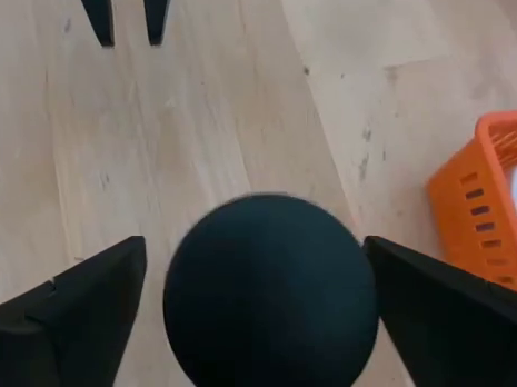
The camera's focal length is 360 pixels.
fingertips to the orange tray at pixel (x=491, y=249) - Right 0.10 m, down 0.02 m, forward 0.03 m.
